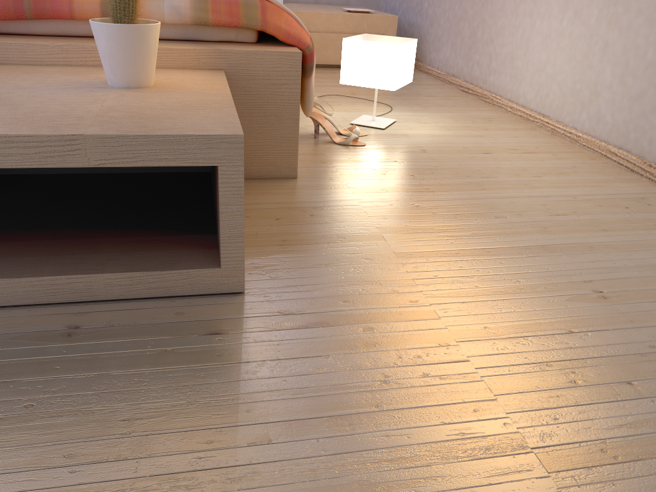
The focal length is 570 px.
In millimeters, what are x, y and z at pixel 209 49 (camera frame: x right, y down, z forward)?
(-306, -511, 1473)

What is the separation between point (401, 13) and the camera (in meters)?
4.09

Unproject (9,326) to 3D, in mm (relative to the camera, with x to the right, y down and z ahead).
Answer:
(-525, 133, 937)

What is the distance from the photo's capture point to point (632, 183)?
1.82 meters

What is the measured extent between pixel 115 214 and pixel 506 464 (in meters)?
0.92

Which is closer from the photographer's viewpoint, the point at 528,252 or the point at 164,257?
the point at 164,257

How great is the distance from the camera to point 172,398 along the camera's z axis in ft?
2.64

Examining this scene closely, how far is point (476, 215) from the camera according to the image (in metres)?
1.50

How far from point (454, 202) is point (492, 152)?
576 mm

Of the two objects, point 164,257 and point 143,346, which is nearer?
point 143,346

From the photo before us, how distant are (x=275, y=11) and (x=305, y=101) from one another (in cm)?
26

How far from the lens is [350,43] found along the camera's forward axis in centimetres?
214

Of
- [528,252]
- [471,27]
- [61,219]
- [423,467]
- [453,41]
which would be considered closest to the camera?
[423,467]

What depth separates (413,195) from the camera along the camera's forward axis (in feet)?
5.29

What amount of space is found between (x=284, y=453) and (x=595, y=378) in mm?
515

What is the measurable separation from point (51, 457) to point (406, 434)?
452 mm

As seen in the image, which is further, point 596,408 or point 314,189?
point 314,189

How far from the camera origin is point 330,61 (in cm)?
360

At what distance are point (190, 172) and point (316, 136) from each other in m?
0.70

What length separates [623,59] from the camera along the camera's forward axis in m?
2.00

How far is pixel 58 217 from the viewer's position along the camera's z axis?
120 centimetres

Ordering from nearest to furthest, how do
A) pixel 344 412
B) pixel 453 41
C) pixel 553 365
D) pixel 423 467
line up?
pixel 423 467 → pixel 344 412 → pixel 553 365 → pixel 453 41

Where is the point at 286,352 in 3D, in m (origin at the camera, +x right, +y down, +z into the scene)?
(-0.07, 0.17, 0.92)
